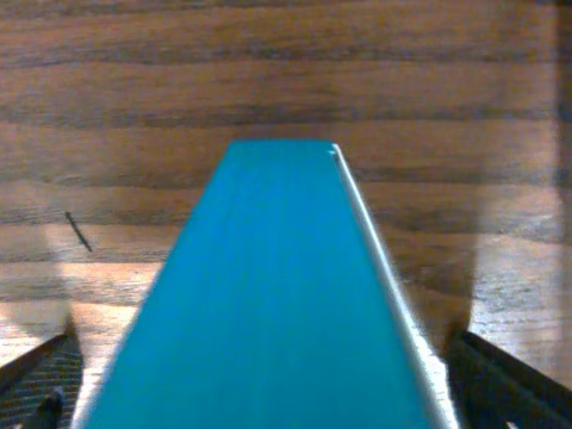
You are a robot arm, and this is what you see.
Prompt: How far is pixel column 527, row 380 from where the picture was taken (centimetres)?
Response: Its depth is about 7.1 cm.

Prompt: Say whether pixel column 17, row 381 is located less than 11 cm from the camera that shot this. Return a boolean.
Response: true

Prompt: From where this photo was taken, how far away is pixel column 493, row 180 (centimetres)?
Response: 8.0 cm or so.

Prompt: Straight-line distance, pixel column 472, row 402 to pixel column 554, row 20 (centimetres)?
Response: approx 7.8 cm

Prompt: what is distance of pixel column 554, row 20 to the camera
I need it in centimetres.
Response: It's roughly 6.8 cm from the lens.

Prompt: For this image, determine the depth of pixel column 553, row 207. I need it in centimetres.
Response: 8.3 cm.

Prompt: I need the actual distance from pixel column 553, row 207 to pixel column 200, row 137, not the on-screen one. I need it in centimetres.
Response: Around 7.5 cm, point to point.

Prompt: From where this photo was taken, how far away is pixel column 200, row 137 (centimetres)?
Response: Pixel column 200, row 137 sits about 7.6 cm away.

